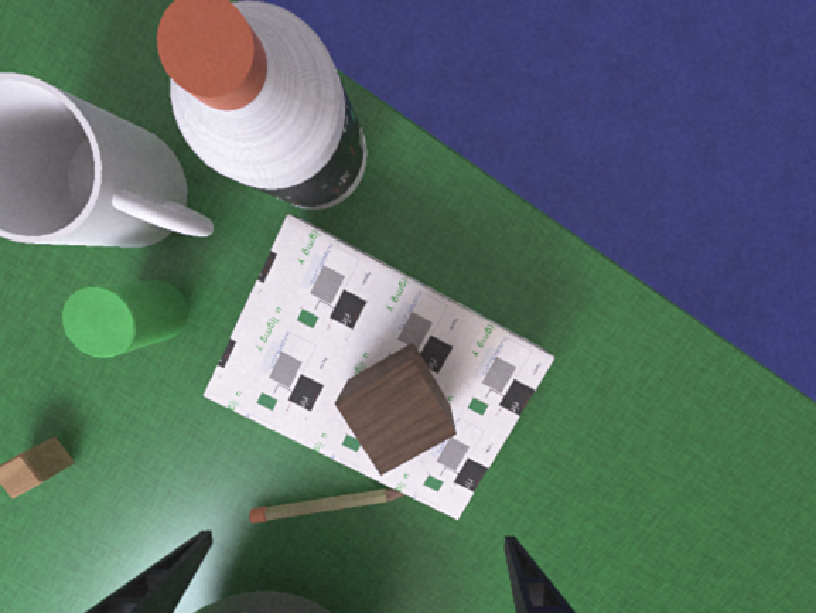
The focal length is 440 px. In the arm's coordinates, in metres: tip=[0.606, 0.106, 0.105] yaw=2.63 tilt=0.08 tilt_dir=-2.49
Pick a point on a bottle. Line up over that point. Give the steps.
Bottle: pixel (262, 99)
Where the gripper would land: (381, 426)
Gap right in the image ≈ -0.037 m
Gap up in the image ≈ 0.141 m
Image right, in the arm's axes = (cos(yaw), sin(yaw)) = (cos(2.63), sin(2.63)) = (-0.872, 0.490)
Image up, in the arm's axes = (-sin(yaw), cos(yaw)) = (-0.490, -0.872)
Move = gap right × image right + gap up × image up = -0.037 × (-0.872, 0.490) + 0.141 × (-0.490, -0.872) = (-0.037, -0.141) m
Target = tip + move = (0.606, 0.106) + (-0.037, -0.141) = (0.569, -0.035) m
Length of the move = √((-0.037)² + (-0.141)²) = 0.146 m
Lined up to begin with (within 0.02 m)? 0.146 ≥ 0.02, so no
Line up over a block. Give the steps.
Block: pixel (33, 467)
Where the gripper would land: (381, 426)
Gap right in the image ≈ -0.229 m
Gap up in the image ≈ -0.046 m
Image right, in the arm's axes = (cos(yaw), sin(yaw)) = (cos(2.63), sin(2.63)) = (-0.872, 0.490)
Image up, in the arm's axes = (-sin(yaw), cos(yaw)) = (-0.490, -0.872)
Move = gap right × image right + gap up × image up = -0.229 × (-0.872, 0.490) + (-0.046) × (-0.490, -0.872) = (0.222, -0.072) m
Target = tip + move = (0.606, 0.106) + (0.222, -0.072) = (0.828, 0.034) m
Length of the move = √(0.222² + (-0.072)²) = 0.233 m
Lined up to begin with (within 0.02 m)? 0.233 ≥ 0.02, so no
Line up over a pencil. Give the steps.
Pencil: pixel (323, 504)
Where the gripper would land: (381, 426)
Gap right in the image ≈ -0.048 m
Gap up in the image ≈ -0.084 m
Image right, in the arm's axes = (cos(yaw), sin(yaw)) = (cos(2.63), sin(2.63)) = (-0.872, 0.490)
Image up, in the arm's axes = (-sin(yaw), cos(yaw)) = (-0.490, -0.872)
Move = gap right × image right + gap up × image up = -0.048 × (-0.872, 0.490) + (-0.084) × (-0.490, -0.872) = (0.083, 0.050) m
Target = tip + move = (0.606, 0.106) + (0.083, 0.050) = (0.689, 0.156) m
Length of the move = √(0.083² + 0.050²) = 0.097 m
Lined up to begin with (within 0.02 m)? 0.097 ≥ 0.02, so no
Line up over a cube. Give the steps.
Cube: pixel (396, 409)
Where the gripper would land: (381, 426)
Gap right in the image ≈ 0.007 m
Gap up in the image ≈ 0.010 m
Image right, in the arm's axes = (cos(yaw), sin(yaw)) = (cos(2.63), sin(2.63)) = (-0.872, 0.490)
Image up, in the arm's axes = (-sin(yaw), cos(yaw)) = (-0.490, -0.872)
Move = gap right × image right + gap up × image up = 0.007 × (-0.872, 0.490) + 0.010 × (-0.490, -0.872) = (-0.011, -0.005) m
Target = tip + move = (0.606, 0.106) + (-0.011, -0.005) = (0.595, 0.101) m
Length of the move = √((-0.011)² + (-0.005)²) = 0.012 m
Lined up to begin with (within 0.02 m)? 0.012 < 0.02, so yes
